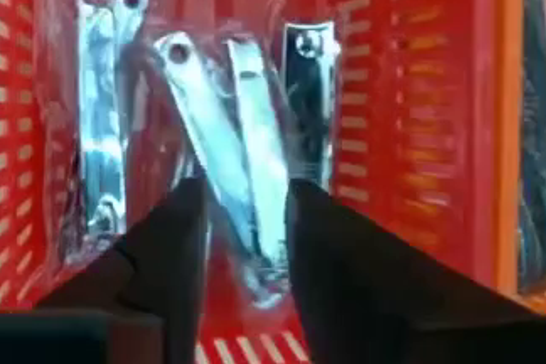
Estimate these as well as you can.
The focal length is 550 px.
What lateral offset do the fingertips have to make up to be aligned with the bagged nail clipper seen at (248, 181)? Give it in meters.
0.004 m to the right
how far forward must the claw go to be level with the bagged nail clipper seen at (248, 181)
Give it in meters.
0.039 m
